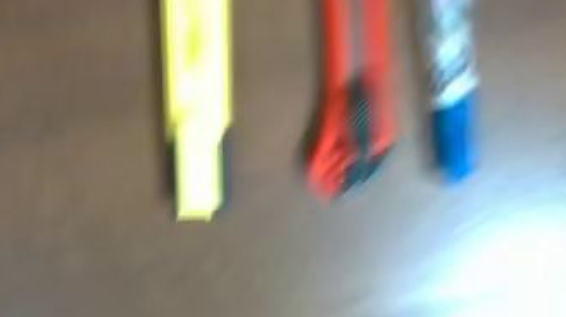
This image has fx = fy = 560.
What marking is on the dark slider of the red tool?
Fine ridges or stripes
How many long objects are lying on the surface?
There are three long objects lying on the surface.
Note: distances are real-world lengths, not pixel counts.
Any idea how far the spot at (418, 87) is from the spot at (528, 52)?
A string stretched from the spot at (418, 87) to the spot at (528, 52) would measure 2.3 in.
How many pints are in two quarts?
There are four pints in two quarts.
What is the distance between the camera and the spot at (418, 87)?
Seen from the camera, the spot at (418, 87) lies at a depth of 10.5 in.
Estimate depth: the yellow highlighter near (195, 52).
The distance between the lens and the yellow highlighter near (195, 52) is 9.4 in.
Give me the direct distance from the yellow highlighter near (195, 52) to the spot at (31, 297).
Between the yellow highlighter near (195, 52) and the spot at (31, 297), the distance is 5.3 in.
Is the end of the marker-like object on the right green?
No, the end of that object is blue.
